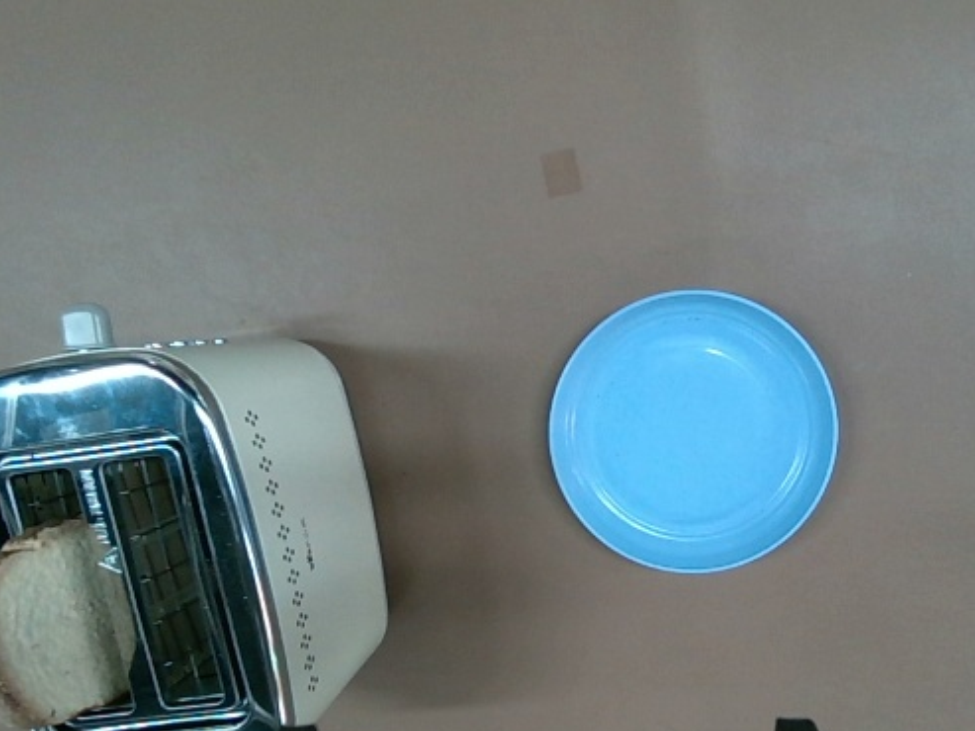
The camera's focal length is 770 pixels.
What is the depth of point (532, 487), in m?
0.569
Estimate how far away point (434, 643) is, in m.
0.596
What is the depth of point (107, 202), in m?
0.551
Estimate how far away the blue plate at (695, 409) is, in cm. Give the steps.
Physical size ≈ 19.8 cm
Opposite edges: (550, 431), (837, 431)
Size in the image = 837 − 550 = 287 px
Distance from the camera = focal length × physical size ÷ size in the image = 770 × 19.8 ÷ 287 = 53.1 cm
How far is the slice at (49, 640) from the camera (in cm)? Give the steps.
Physical size ≈ 9.7 cm
Opposite edges: (8, 544), (80, 712)
Size in the image = √((80 − 8)² + (712 − 544)²) = 183 px
Distance from the camera = focal length × physical size ÷ size in the image = 770 × 9.7 ÷ 183 = 40.8 cm
